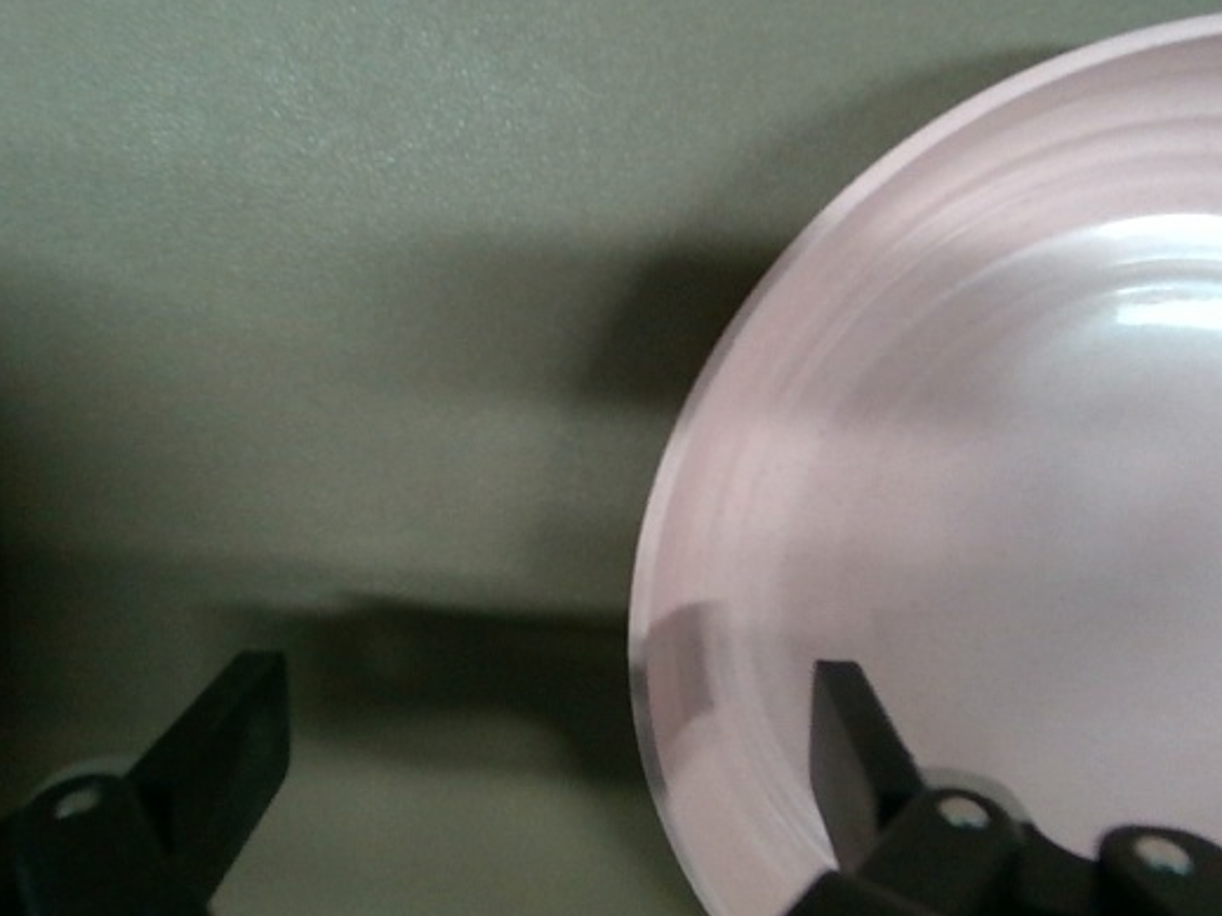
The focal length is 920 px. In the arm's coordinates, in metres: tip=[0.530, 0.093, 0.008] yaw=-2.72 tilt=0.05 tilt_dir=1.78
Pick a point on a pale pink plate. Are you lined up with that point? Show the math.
Pale pink plate: at (1011, 450)
Where the gripper would land: (555, 675)
Gap right in the picture ≈ 0.085 m
Gap up in the picture ≈ 0.044 m
Picture right, in the arm's axes = (cos(yaw), sin(yaw)) = (cos(-2.72), sin(-2.72)) = (-0.912, -0.409)
Picture up, in the arm's axes = (-sin(yaw), cos(yaw)) = (0.409, -0.912)
Move = gap right · picture right + gap up · picture up = 0.085 · (-0.912, -0.409) + 0.044 · (0.409, -0.912) = (-0.060, -0.075) m
New position = tip + move = (0.530, 0.093) + (-0.060, -0.075) = (0.470, 0.018) m
Distance to move = √((-0.060)² + (-0.075)²) = 0.096 m
Lined up (within 0.02 m)? 0.096 ≥ 0.02, so no
